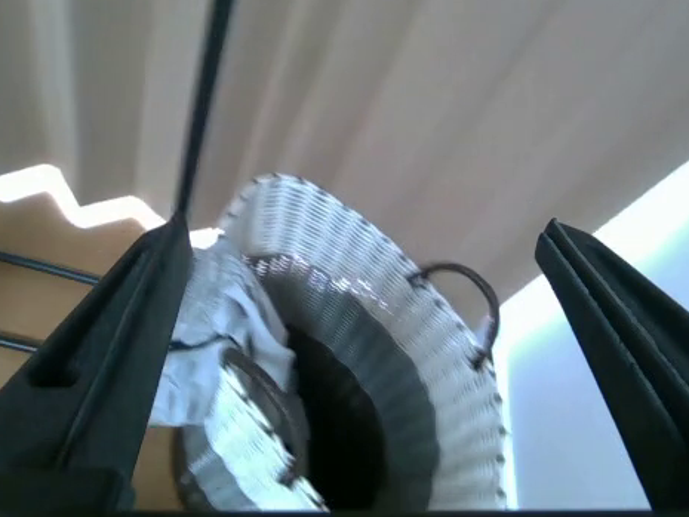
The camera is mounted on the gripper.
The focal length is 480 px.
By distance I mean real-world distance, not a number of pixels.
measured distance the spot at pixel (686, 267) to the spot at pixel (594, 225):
21.8 centimeters
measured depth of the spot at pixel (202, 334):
42.6 centimeters
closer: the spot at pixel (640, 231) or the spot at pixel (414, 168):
the spot at pixel (640, 231)
